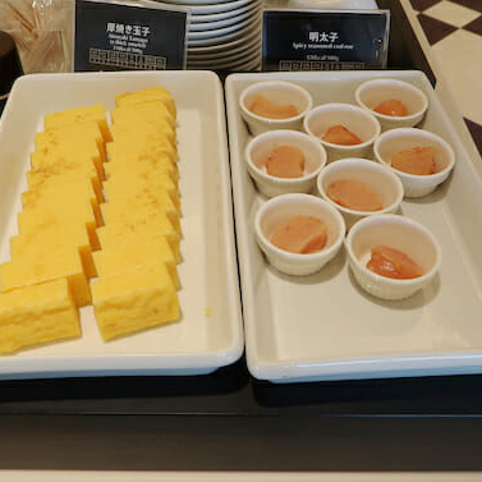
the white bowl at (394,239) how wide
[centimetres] 7 centimetres
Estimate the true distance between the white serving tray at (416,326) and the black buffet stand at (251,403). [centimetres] 16 centimetres
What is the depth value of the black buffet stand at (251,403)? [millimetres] 549 millimetres
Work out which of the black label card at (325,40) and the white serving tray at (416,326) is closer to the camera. the white serving tray
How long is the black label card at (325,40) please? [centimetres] 14 centimetres
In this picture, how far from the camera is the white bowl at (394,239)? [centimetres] 67 centimetres
